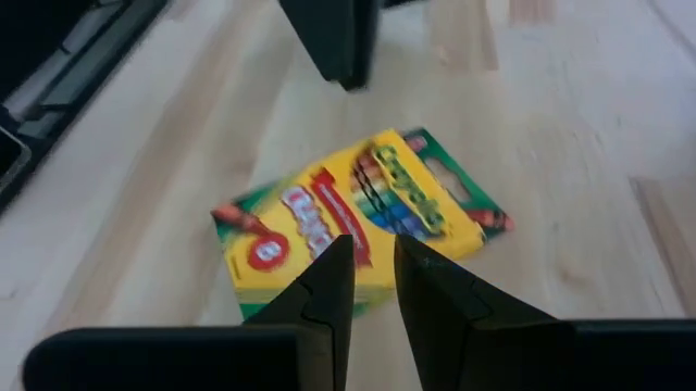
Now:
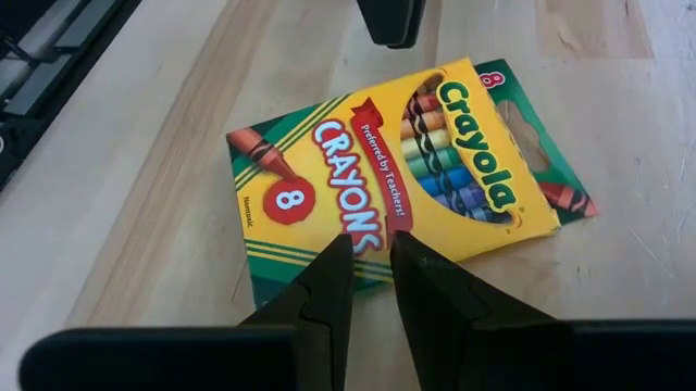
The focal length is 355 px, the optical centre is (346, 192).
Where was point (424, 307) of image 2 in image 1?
on the gripper
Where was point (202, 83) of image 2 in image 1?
[191, 133]
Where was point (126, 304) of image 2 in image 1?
[139, 272]
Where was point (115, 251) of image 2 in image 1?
[131, 241]
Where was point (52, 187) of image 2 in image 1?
[85, 206]
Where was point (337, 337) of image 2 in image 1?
on the gripper
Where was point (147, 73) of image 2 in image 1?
[152, 129]
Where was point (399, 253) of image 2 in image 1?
on the gripper
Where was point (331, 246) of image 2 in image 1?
on the gripper
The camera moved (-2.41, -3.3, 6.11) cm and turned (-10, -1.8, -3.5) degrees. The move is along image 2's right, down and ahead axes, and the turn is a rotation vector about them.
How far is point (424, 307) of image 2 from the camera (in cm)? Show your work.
Match in image 1: it moves with the camera, so can't triangulate
Depth by eye ~ 8.1 cm
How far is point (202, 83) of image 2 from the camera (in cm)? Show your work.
Match in image 1: (191, 133)
Lens distortion: small
Without the rotation = (191, 133) rotated by (10, 1.8, 3.5) degrees = (203, 58)
Parallax in y = 58 - 83 = -25 px
Pixels from centre = 58 - 192 = -134 px
Depth = (focal length * move down - pixels from centre * move ahead) / parallax = (355 * (-3.3) - (-134) * 6.11) / (-25) = (-1171.5 - (-818.74)) / (-25) = -352.76 / (-25) = 14.1 cm
